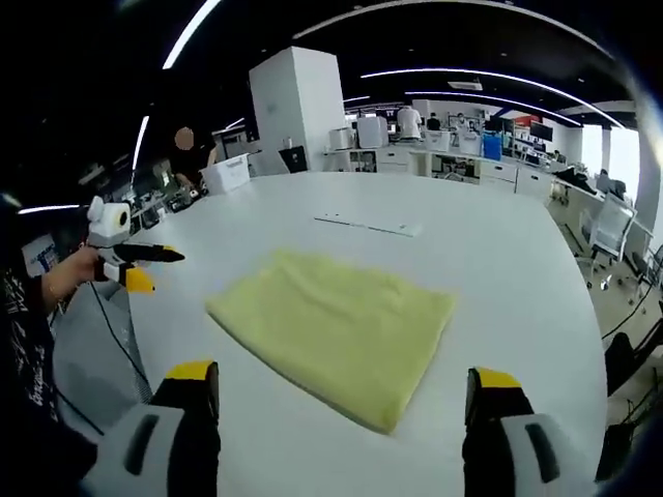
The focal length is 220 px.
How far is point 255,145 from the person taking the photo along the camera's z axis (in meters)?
2.88

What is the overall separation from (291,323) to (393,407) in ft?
0.60

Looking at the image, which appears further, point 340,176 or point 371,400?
point 340,176

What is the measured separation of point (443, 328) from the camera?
0.26m

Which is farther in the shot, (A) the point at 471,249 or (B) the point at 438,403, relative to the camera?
(A) the point at 471,249

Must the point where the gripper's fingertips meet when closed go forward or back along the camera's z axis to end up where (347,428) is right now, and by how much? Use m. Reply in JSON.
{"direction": "forward", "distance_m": 0.049}

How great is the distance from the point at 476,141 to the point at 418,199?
1.78 meters

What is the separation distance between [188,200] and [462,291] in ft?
5.59

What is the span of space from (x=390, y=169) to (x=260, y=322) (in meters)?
2.32

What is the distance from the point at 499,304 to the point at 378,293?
201 millimetres

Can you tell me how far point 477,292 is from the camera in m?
0.30

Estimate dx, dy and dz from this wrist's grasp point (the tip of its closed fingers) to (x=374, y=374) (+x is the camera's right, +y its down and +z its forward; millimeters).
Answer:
(28, 69, 99)

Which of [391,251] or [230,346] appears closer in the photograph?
[230,346]

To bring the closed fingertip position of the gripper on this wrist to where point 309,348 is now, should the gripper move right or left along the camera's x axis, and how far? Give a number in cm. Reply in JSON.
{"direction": "left", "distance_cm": 5.2}

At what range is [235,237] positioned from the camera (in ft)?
1.97

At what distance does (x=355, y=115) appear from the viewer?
5.57m

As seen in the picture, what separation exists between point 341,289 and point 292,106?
2909 millimetres

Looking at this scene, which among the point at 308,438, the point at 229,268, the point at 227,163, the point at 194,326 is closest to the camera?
the point at 308,438

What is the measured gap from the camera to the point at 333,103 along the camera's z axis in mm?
2548

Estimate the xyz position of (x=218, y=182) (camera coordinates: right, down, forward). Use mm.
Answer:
(-851, -581, 1262)

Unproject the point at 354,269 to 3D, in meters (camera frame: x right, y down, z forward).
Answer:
(0.026, 0.006, 0.392)

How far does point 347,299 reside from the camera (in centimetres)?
32.9

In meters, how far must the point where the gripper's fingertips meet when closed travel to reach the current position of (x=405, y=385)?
0.13

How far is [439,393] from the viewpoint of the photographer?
19.0cm

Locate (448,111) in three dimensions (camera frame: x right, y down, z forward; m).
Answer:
(3.185, -4.601, 4.663)

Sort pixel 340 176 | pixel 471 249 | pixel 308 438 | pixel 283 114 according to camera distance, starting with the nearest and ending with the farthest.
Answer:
1. pixel 308 438
2. pixel 471 249
3. pixel 340 176
4. pixel 283 114

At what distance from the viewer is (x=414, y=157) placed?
217.5cm
